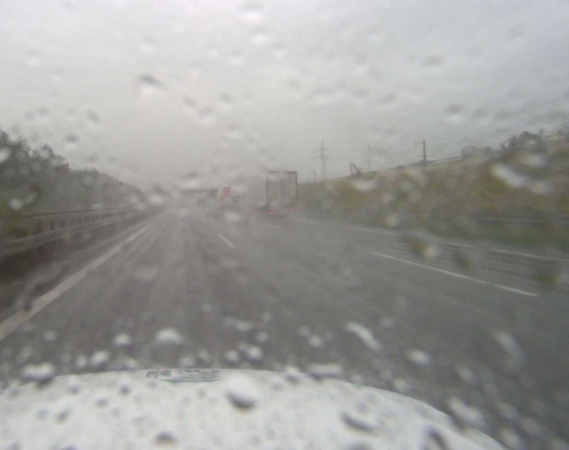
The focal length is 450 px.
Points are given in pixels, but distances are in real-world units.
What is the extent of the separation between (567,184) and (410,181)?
1692 centimetres

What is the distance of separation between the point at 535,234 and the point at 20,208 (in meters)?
16.9

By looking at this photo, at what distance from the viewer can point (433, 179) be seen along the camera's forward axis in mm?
38219

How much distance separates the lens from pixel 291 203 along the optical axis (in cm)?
3819

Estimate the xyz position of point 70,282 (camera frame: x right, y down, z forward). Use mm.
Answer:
(-4122, 1105, 7992)

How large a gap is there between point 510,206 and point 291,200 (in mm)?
16480

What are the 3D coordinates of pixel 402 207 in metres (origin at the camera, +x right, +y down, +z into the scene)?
(7.70, -1.33, 34.85)

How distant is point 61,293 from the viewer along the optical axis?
7.07 m

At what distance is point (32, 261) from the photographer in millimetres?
10374

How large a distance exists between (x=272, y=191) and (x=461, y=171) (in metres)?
13.6

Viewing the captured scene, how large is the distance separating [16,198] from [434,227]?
64.8 ft

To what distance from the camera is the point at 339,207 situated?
3776 cm

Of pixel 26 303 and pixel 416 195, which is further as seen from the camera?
pixel 416 195

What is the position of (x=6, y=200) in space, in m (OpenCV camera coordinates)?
(-6.88, -0.58, 9.88)

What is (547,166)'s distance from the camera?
2740 centimetres

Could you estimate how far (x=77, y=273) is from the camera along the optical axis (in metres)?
9.17

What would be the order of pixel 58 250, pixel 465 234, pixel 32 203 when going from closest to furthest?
pixel 32 203 → pixel 58 250 → pixel 465 234

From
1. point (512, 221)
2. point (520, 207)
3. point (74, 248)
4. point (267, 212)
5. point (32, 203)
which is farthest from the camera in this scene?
point (267, 212)

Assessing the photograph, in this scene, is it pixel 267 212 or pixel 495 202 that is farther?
pixel 267 212

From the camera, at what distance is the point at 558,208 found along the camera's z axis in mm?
22161

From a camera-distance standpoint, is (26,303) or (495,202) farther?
(495,202)

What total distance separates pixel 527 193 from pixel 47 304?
81.4 feet

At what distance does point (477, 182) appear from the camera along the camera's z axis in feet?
105
